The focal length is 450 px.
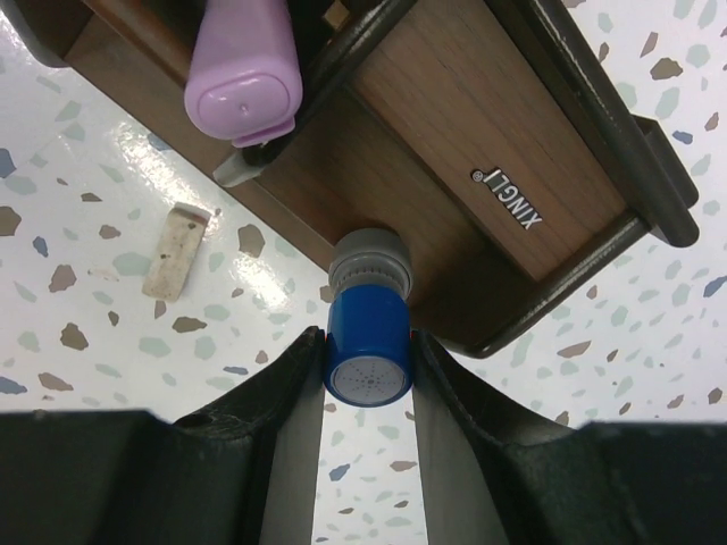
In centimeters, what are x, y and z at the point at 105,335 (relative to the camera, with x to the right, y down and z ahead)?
(-16.7, 3.5, 27.7)

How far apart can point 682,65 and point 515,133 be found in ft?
0.686

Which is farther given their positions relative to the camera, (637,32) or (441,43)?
(637,32)

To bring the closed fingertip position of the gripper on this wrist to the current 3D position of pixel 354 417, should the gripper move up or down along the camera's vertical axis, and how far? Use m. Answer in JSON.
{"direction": "down", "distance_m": 0.087}

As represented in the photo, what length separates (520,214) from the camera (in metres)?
0.141

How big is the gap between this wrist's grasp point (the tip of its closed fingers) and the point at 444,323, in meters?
0.044

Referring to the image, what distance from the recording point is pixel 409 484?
1.260ft

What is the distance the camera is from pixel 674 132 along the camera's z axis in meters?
0.278

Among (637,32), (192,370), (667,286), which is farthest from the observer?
(667,286)

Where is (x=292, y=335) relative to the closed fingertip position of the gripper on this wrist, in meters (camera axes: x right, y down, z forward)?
(-0.052, 0.020, 0.150)

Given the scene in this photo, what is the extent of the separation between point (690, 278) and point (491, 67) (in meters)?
0.303

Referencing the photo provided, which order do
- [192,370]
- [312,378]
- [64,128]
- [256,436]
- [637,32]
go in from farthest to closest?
1. [192,370]
2. [637,32]
3. [64,128]
4. [312,378]
5. [256,436]

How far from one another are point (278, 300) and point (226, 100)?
0.209m

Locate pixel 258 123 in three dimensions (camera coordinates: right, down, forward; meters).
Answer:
(-0.023, -0.032, 0.090)

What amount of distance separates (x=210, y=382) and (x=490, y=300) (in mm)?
215

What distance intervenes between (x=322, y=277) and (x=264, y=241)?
0.043 m

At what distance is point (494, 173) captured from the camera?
133mm

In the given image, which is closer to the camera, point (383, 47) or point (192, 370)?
point (383, 47)

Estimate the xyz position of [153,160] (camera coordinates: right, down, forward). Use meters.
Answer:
(-0.117, -0.064, 0.237)

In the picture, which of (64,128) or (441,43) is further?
(64,128)

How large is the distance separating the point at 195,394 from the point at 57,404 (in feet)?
0.291

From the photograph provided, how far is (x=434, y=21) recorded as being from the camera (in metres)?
0.112

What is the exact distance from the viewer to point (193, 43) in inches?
4.41

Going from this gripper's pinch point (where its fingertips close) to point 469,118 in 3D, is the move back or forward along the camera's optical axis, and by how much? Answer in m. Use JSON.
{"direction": "back", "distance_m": 0.024}

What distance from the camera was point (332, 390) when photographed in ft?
0.437

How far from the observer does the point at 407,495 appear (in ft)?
1.281

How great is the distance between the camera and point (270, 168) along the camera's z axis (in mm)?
163
